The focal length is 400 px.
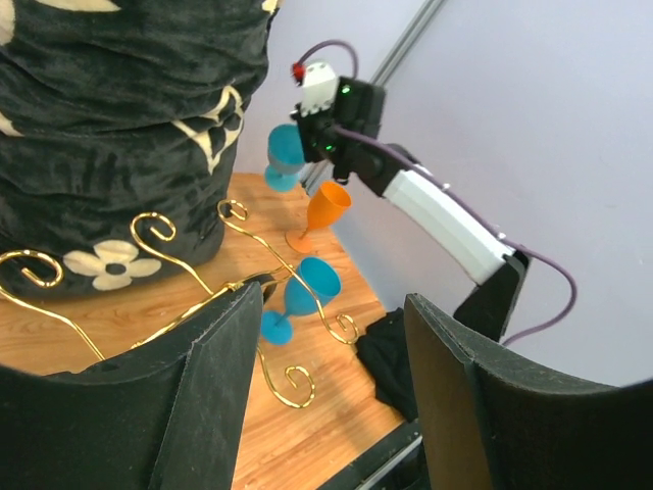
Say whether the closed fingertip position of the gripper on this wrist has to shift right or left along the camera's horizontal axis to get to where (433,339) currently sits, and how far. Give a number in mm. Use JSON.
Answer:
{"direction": "right", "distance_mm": 27}

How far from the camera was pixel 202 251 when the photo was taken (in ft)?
2.167

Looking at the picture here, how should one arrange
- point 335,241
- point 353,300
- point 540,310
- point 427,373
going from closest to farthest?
point 427,373, point 540,310, point 353,300, point 335,241

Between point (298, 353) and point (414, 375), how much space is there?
652 mm

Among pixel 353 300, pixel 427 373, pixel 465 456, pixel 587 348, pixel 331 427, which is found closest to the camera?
pixel 465 456

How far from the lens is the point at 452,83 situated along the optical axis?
88.7 centimetres

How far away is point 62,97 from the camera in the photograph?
400 millimetres

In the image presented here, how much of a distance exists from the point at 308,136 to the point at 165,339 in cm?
57.9

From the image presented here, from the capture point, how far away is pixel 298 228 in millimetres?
1012

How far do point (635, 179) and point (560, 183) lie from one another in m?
0.116

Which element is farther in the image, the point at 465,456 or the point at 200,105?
the point at 200,105

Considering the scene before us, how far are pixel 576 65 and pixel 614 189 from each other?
0.238 m

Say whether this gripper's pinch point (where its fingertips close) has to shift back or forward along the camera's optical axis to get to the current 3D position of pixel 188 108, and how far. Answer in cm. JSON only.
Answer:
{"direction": "forward", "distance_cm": 30.0}

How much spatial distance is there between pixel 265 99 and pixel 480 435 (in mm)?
906

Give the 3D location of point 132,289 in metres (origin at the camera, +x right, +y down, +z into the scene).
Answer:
(-0.329, 0.067, 0.651)

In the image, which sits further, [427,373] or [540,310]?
[540,310]

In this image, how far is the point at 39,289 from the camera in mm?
509

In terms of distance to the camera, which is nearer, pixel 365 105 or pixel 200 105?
pixel 200 105

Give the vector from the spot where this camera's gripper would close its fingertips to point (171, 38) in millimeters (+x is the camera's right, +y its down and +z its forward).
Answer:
(-159, -228, 244)

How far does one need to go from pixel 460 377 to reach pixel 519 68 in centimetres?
87.9

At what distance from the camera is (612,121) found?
0.695 m

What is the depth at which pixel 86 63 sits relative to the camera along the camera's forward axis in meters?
0.382

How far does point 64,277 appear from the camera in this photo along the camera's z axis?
50.9 cm

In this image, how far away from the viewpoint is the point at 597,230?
0.725m

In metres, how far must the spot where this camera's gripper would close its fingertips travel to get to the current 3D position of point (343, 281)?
0.826

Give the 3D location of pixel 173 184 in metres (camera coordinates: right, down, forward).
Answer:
(-0.202, -0.082, 0.507)

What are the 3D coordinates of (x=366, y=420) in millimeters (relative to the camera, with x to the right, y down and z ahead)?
(64, 319, 741)
